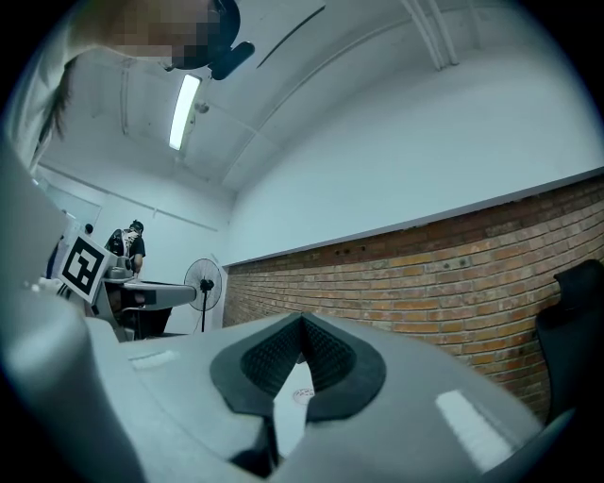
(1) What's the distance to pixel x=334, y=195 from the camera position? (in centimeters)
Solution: 102.3 cm
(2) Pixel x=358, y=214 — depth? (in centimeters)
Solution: 84.4 cm
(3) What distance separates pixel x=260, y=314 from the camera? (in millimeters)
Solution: 1490 mm
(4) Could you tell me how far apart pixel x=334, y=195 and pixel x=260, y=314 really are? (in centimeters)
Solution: 146.3 cm
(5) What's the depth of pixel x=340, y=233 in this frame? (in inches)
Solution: 35.5 in
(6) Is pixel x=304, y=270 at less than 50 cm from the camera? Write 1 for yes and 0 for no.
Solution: 0
